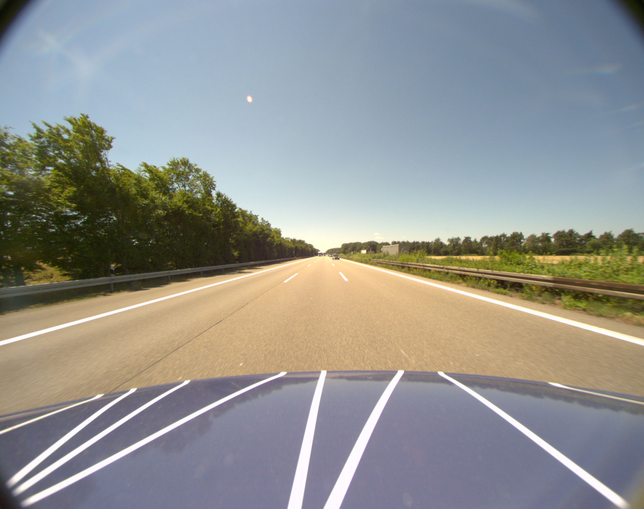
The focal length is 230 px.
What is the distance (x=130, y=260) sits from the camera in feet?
53.2

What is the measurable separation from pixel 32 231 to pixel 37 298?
3113mm

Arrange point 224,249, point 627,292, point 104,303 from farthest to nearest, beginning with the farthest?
point 224,249, point 104,303, point 627,292

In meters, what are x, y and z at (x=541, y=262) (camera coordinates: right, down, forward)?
(8.15, 0.28, 8.36)

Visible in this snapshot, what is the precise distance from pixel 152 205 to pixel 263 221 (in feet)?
104

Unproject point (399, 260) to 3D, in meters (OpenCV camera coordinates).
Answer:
(6.44, 0.47, 18.88)

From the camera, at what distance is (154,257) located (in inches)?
669

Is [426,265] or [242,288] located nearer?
[242,288]

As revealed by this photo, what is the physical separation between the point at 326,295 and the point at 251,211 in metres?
36.1

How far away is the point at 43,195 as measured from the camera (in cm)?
1008

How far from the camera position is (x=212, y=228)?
24051mm

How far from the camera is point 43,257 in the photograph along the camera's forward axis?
10.4 metres

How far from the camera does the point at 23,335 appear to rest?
5205mm

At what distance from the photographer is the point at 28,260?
31.7 ft

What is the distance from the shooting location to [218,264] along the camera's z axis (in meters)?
26.3

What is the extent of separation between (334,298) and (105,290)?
12.7m

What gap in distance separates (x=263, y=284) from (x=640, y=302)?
12932 mm

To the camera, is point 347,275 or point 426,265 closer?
point 426,265

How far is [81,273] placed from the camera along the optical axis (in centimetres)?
1350

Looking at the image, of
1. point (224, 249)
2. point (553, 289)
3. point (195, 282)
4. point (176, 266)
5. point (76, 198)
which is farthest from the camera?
point (224, 249)

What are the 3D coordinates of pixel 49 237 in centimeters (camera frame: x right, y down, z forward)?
(-1246, -76, 1051)

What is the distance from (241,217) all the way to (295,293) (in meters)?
28.4

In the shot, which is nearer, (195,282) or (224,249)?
(195,282)
